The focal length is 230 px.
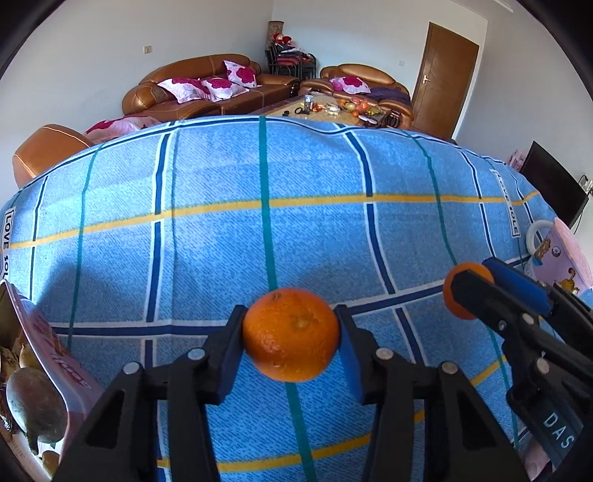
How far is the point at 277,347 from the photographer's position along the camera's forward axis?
87 millimetres

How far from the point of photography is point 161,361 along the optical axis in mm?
101

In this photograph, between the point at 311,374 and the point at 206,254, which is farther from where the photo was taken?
the point at 206,254

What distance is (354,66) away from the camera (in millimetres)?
2437

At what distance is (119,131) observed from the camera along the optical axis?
30.53 inches

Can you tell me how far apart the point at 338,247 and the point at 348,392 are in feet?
0.311

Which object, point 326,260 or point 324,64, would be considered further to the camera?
point 324,64

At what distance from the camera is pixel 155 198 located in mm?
140

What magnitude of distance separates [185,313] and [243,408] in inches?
2.49

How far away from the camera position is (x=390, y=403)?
0.052 meters

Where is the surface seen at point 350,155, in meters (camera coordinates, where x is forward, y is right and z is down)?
(0.161, 0.047, -0.076)

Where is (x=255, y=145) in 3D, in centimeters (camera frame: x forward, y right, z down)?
(15.3, -2.6, -8.0)

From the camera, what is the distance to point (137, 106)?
132.8 centimetres

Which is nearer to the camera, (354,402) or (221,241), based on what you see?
(354,402)

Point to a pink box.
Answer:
(48, 356)

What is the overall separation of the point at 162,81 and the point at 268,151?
224.1 centimetres

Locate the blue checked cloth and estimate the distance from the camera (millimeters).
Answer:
(259,230), 149 millimeters

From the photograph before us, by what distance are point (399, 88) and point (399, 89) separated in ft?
0.126

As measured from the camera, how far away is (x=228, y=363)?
7.7cm

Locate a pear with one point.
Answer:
(35, 408)
